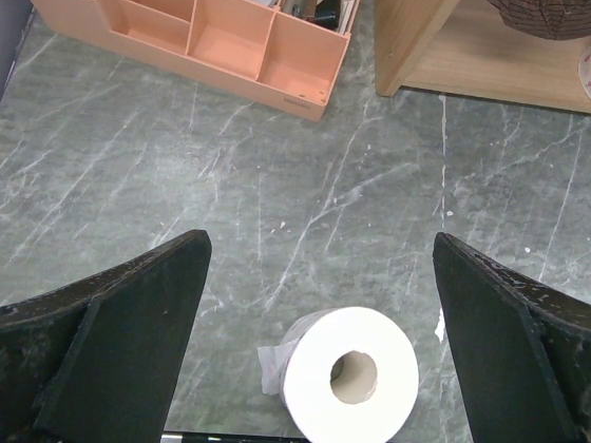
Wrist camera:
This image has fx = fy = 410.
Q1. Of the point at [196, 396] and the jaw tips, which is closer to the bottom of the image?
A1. The point at [196, 396]

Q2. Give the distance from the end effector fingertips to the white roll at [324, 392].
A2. About 8.3 inches

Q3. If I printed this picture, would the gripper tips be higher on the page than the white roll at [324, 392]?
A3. Yes

